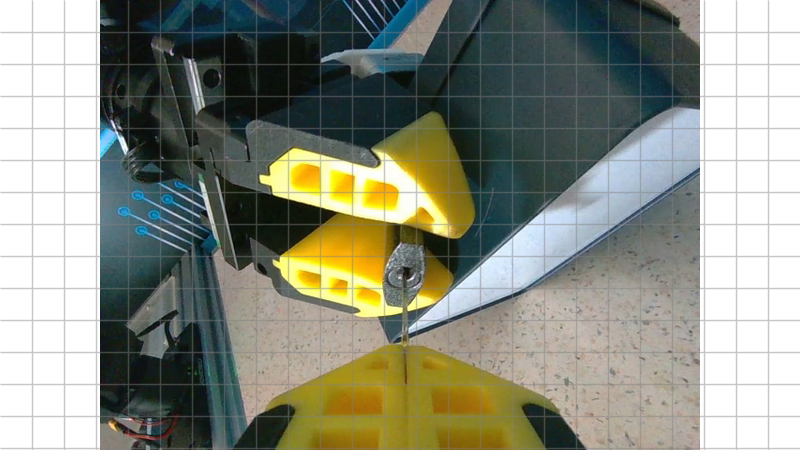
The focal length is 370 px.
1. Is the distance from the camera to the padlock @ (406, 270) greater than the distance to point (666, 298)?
nope
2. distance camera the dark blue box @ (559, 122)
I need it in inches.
4.1 inches
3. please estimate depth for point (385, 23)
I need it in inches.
27.3 inches
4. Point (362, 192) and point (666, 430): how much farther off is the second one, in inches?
3.0 inches
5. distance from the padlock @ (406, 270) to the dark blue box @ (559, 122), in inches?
2.5 inches
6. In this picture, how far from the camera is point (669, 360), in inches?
7.8 inches
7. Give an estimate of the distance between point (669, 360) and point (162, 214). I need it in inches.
29.2 inches
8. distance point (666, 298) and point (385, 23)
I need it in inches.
26.4 inches
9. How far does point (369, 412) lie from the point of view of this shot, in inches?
2.8 inches
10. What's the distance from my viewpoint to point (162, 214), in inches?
25.7 inches
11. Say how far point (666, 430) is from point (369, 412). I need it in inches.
7.7 inches
